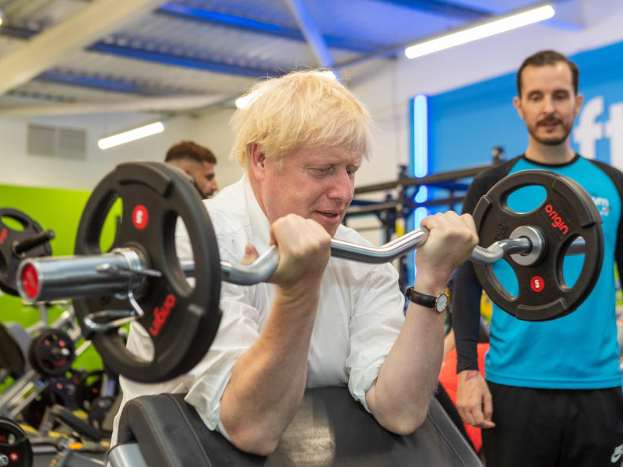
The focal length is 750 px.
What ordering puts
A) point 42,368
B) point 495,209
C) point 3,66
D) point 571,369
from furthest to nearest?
point 3,66 > point 42,368 > point 571,369 > point 495,209

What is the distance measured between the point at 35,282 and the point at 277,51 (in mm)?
9110

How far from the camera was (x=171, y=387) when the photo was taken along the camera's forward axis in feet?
4.35

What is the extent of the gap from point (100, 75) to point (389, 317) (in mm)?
9799

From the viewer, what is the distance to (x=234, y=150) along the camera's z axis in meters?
1.52

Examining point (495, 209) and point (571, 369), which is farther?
point (571, 369)

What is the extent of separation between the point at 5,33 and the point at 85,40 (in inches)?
55.1

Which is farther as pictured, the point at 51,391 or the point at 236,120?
the point at 51,391

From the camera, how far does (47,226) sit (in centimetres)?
908

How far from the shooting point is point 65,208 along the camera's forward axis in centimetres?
928

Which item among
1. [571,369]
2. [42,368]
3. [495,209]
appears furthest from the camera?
[42,368]

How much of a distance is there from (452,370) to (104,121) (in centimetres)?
1003

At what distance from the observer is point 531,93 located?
2.13 metres

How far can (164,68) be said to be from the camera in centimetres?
1025

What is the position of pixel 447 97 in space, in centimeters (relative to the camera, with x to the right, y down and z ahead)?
(146, -146, 802)

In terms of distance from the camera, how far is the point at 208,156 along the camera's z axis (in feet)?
11.7

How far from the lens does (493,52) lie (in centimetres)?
832

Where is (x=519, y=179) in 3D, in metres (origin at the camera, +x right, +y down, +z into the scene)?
(0.41, -0.11, 1.48)

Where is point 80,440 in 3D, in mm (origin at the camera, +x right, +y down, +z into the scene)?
(-1364, 1226, 4451)

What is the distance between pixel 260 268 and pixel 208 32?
8.35 metres

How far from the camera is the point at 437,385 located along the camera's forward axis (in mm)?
1521

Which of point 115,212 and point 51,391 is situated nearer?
point 51,391

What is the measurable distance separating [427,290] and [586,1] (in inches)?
282
